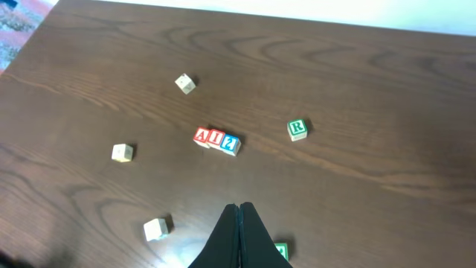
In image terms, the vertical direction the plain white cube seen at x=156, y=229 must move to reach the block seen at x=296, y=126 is up.
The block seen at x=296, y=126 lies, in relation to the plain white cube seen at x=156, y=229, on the right side of it in the image.
